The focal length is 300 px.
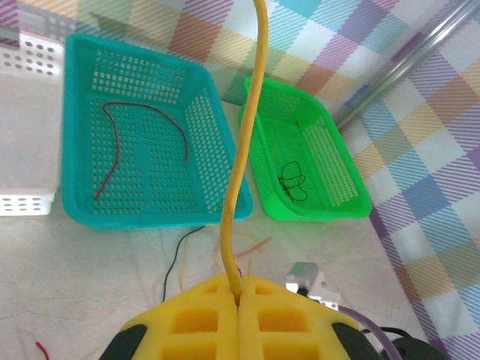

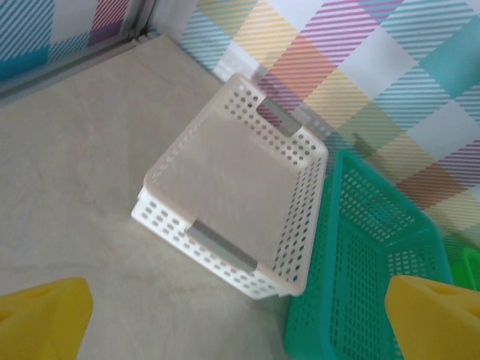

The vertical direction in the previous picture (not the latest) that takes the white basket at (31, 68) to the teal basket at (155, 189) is down.
